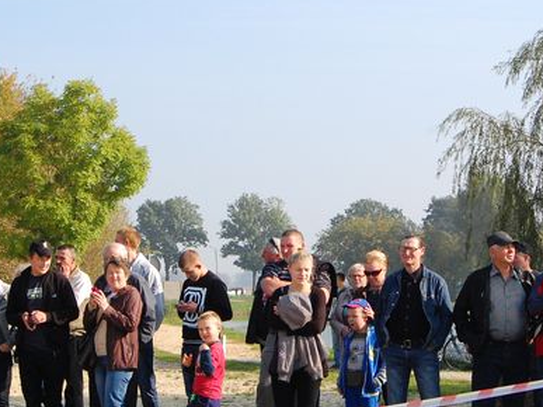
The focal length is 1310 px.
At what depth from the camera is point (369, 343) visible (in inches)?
466

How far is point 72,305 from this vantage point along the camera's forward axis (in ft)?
39.8

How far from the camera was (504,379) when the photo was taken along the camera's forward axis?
11337 mm

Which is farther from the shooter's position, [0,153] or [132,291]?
[0,153]

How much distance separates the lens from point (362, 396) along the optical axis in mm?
11949

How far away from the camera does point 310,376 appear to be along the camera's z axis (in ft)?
36.8

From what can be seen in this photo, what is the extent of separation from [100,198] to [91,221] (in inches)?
45.6

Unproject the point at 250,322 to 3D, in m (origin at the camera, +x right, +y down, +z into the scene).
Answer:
(-0.19, 1.09, 12.06)

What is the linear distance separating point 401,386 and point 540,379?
130 cm

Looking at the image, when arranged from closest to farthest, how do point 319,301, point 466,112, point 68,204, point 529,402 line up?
point 319,301 → point 529,402 → point 466,112 → point 68,204

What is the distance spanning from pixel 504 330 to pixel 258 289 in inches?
91.9

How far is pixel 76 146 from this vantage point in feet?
152

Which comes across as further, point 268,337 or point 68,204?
point 68,204

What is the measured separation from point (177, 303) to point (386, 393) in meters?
2.26

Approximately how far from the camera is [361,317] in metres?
11.7

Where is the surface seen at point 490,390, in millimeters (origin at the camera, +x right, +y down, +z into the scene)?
(1815, 1552, 10881)

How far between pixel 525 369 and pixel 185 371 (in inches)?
124

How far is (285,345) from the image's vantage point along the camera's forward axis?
11201 millimetres

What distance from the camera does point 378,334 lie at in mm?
11847

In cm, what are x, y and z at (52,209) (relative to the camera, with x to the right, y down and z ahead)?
(-765, 22, 4596)

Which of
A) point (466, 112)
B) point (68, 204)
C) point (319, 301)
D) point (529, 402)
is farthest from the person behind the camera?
point (68, 204)

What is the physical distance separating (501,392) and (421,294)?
1.30 m

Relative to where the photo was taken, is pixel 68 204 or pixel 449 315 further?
pixel 68 204
